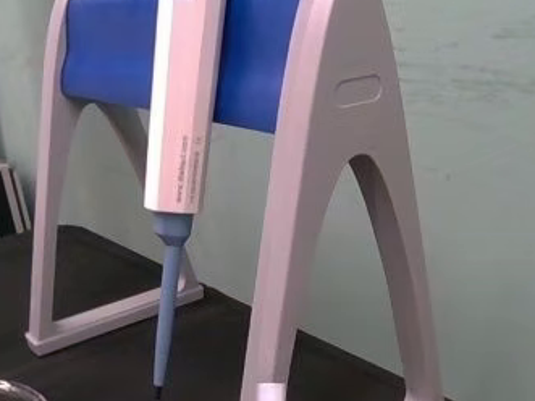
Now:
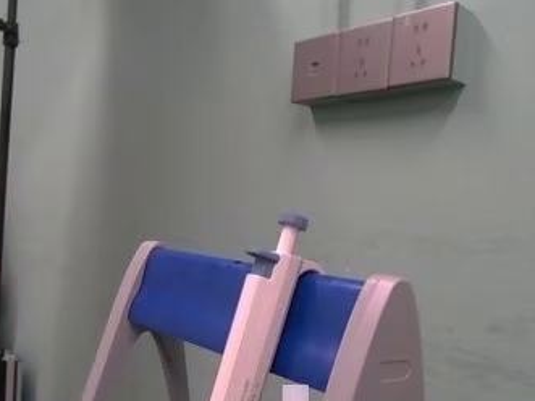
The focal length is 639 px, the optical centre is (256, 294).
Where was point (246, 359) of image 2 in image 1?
[177, 109]
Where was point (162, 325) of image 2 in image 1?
[96, 91]
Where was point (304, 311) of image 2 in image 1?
[241, 33]
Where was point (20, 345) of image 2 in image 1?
[11, 152]
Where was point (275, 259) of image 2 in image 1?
out of view
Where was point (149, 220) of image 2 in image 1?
out of view
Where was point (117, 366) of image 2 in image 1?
[63, 150]
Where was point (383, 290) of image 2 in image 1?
out of view
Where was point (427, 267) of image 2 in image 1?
out of view
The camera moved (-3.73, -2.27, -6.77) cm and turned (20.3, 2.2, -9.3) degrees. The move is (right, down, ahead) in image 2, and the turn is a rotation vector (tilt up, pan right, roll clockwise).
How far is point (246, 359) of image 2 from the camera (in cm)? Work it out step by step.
In image 1: (177, 109)
Lens distortion: small
With the camera's turn undone = (177, 109) rotated by (-20.3, -2.2, 9.3) degrees = (167, 327)
Shift in x = 167 - 246 = -79 px
Pixels from centre = 167 - 256 = -89 px
Depth = (focal length · move right - pixels from centre · move ahead) / shift = (639 · (-3.73) - (-89) · (-6.77)) / (-79) = (-2383.47 - 602.53) / (-79) = -2986 / (-79) = 37.8 cm
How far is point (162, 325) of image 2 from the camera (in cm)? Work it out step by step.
In image 1: (96, 91)
Lens distortion: small
With the camera's turn undone = (96, 91) rotated by (-20.3, -2.2, 9.3) degrees = (94, 298)
Shift in x = 94 - 162 = -68 px
Pixels from centre = 94 - 256 = -162 px
Depth = (focal length · move right - pixels from centre · move ahead) / shift = (639 · (-3.73) - (-162) · (-6.77)) / (-68) = (-2383.47 - 1096.74) / (-68) = -3480.21 / (-68) = 51.2 cm
